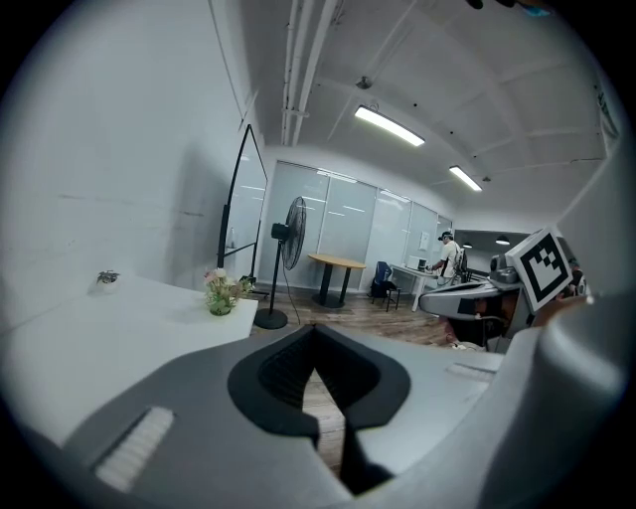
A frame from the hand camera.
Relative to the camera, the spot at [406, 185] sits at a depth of 327.4 centimetres.
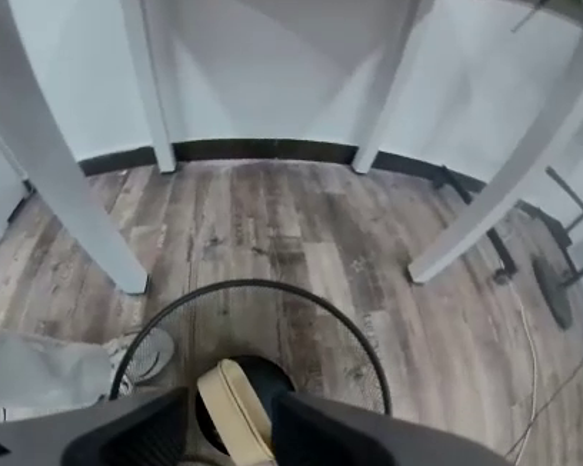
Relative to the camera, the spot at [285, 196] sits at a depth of 72.2 centimetres.
